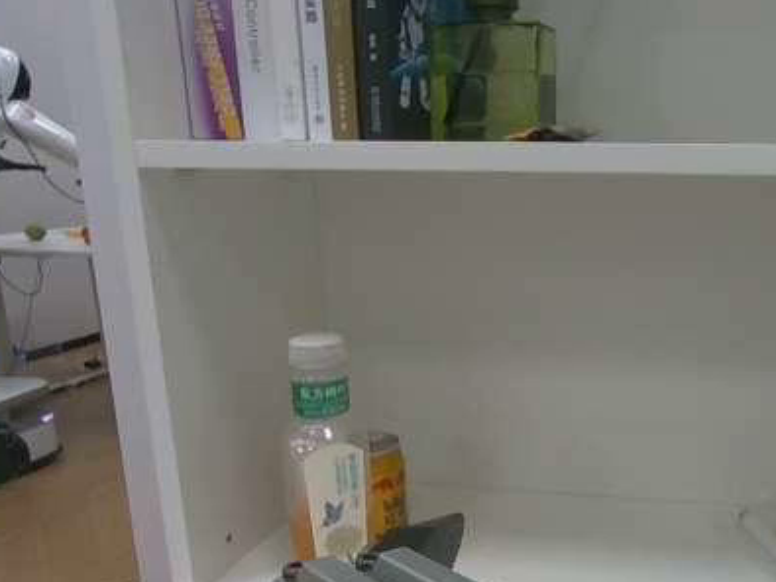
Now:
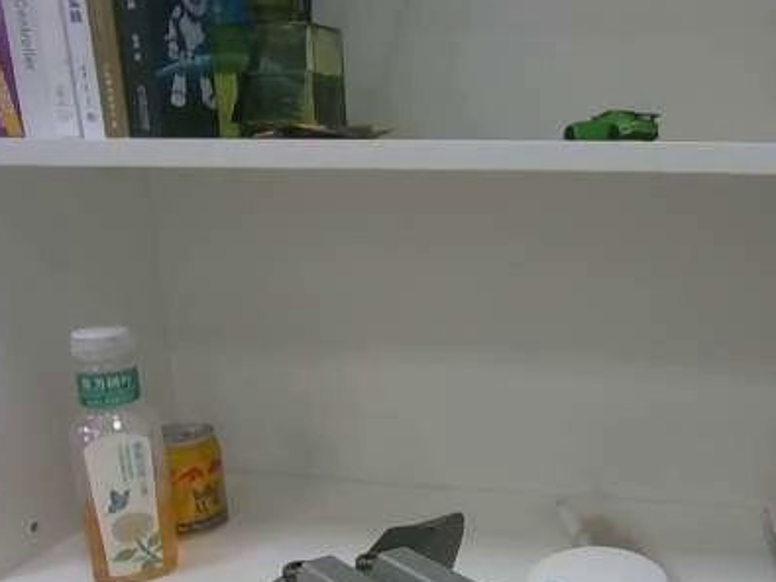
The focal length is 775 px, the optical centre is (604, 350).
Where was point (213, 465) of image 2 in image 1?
[399, 476]
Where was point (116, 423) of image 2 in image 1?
[328, 434]
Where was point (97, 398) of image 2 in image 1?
[314, 408]
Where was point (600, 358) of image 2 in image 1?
out of view
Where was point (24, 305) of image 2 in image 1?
[224, 312]
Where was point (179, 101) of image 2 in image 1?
[405, 102]
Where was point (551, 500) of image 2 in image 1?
[728, 511]
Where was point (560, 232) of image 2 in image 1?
[751, 238]
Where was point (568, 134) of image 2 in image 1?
out of view
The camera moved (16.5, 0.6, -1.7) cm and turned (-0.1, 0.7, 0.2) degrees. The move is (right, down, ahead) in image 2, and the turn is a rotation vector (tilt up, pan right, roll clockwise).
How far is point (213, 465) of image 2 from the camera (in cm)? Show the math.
In image 1: (399, 476)
Lens distortion: small
Corrected for the turn = (399, 476) rotated by (0.1, -0.7, -0.2) degrees = (389, 476)
Parallax in x = 389 − 213 = 176 px
Pixels from centre = 389 − 604 = -215 px
Depth = (focal length × move right − pixels from centre × move ahead) ÷ parallax = (775 × 16.5 − (-215) × (-1.7)) ÷ 176 = (12787.5 − 365.5) ÷ 176 = 12422 ÷ 176 = 70.6 cm
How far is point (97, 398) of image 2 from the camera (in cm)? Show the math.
In image 1: (314, 408)
Lens distortion: small
Corrected for the turn = (314, 408) rotated by (0.1, -0.7, -0.2) degrees = (303, 408)
Parallax in x = 303 − 97 = 206 px
Pixels from centre = 303 − 604 = -301 px
Depth = (focal length × move right − pixels from centre × move ahead) ÷ parallax = (775 × 16.5 − (-301) × (-1.7)) ÷ 206 = (12787.5 − 511.7) ÷ 206 = 12275.8 ÷ 206 = 59.6 cm
